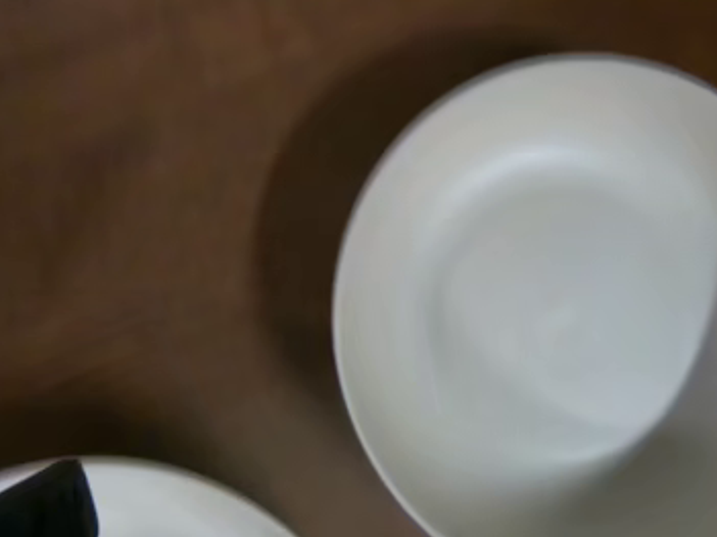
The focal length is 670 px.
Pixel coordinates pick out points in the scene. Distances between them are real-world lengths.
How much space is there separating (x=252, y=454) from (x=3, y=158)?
0.538 ft

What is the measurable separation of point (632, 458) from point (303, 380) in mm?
146

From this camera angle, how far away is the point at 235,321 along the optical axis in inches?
11.23

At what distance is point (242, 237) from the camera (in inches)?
11.41

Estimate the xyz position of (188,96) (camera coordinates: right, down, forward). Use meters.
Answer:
(-0.074, -0.076, 0.297)

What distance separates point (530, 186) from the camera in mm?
290

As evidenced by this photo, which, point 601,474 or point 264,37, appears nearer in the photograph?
point 601,474

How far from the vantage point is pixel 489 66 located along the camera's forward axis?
303 millimetres

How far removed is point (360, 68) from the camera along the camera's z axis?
30.1cm

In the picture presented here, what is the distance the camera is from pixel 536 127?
276 millimetres

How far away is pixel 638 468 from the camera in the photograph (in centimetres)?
28.0

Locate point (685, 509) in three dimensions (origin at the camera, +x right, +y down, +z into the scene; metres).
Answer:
(0.137, 0.101, 0.267)

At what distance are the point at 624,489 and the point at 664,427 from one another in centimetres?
3.2

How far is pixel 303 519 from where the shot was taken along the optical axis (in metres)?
0.276

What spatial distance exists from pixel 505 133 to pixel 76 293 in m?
0.191

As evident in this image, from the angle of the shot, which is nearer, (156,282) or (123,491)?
(123,491)

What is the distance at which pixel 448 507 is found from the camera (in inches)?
10.05

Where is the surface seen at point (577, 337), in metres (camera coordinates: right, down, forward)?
(0.097, 0.031, 0.286)

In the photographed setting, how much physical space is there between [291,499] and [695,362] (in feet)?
0.607

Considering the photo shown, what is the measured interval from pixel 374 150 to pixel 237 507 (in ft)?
0.519

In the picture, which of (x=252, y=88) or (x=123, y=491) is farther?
(x=252, y=88)
